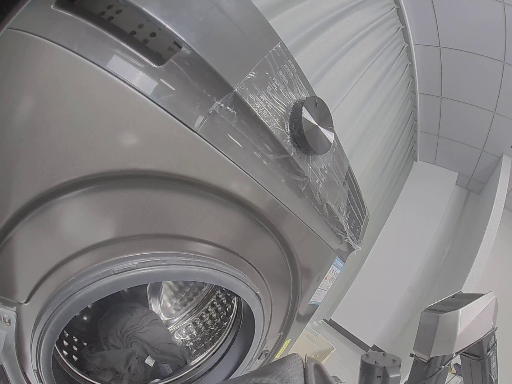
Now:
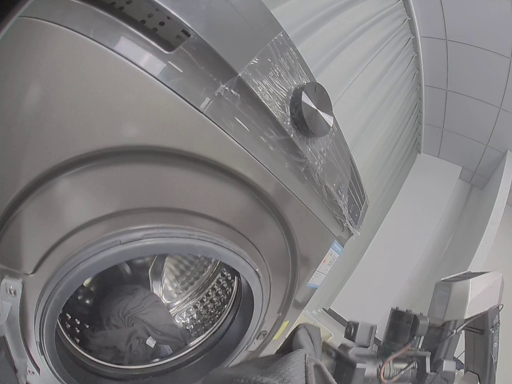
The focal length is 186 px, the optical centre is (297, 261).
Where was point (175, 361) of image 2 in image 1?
[175, 382]
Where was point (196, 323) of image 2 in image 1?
[196, 340]
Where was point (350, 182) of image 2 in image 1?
[350, 196]
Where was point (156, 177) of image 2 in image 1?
[149, 202]
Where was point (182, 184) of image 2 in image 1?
[177, 209]
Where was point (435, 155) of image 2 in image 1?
[431, 162]
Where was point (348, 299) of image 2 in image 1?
[349, 308]
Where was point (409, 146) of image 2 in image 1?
[405, 154]
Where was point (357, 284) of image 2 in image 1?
[357, 294]
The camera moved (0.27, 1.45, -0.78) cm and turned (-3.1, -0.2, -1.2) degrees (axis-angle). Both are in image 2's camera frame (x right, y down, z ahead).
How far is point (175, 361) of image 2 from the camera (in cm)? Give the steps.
Same point in image 1: (175, 382)
Lens distortion: too large to triangulate
Depth by eye ≈ 31.0 cm
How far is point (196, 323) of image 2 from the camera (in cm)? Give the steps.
Same point in image 1: (196, 340)
Lens distortion: too large to triangulate
Depth by eye ≈ 48.6 cm
